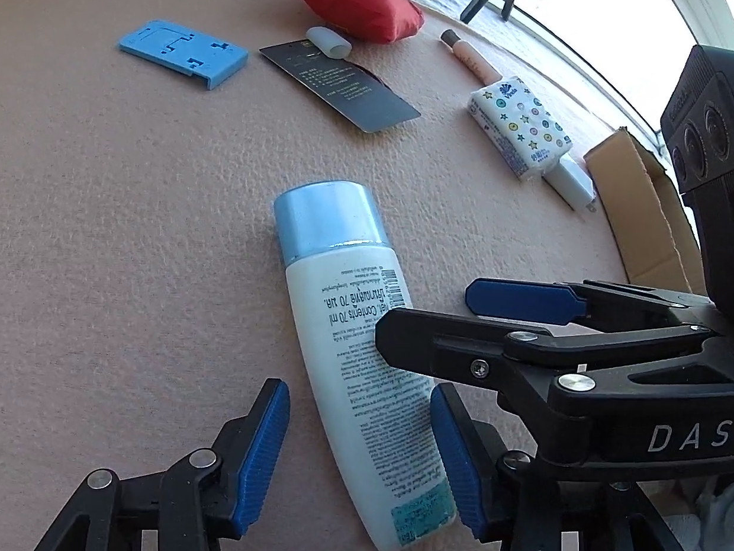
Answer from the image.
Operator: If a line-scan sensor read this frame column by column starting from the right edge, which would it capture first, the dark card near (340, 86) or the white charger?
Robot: the white charger
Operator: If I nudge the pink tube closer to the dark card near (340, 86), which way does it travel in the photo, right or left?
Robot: left
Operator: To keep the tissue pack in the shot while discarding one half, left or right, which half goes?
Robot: left
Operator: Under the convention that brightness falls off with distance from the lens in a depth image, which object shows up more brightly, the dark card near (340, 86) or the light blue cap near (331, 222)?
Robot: the light blue cap
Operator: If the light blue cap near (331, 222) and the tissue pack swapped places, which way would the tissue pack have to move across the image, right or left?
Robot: left
